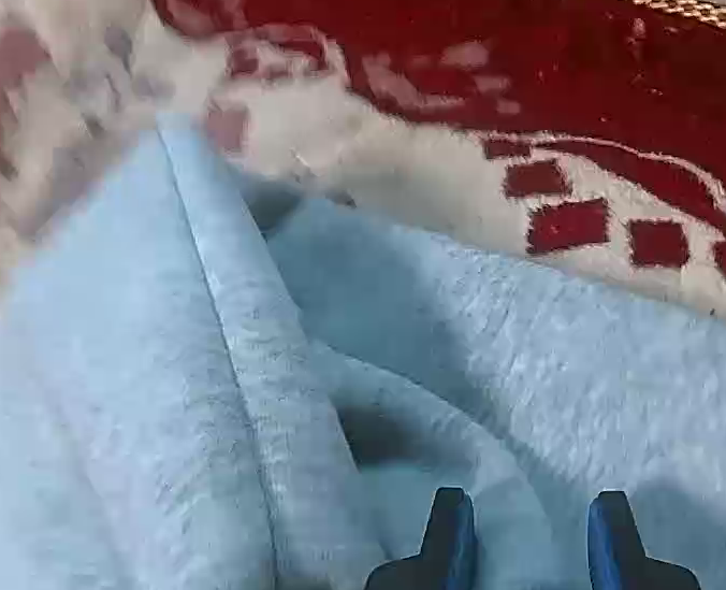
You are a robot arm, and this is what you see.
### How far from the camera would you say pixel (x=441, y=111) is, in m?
0.307 m

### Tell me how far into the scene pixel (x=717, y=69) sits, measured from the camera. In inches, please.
9.4 in

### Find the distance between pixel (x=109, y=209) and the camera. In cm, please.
18.2 cm

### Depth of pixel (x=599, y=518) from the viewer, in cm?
10.0 cm

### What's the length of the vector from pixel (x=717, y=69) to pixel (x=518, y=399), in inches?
7.5 in

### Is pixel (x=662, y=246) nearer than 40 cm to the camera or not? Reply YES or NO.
YES

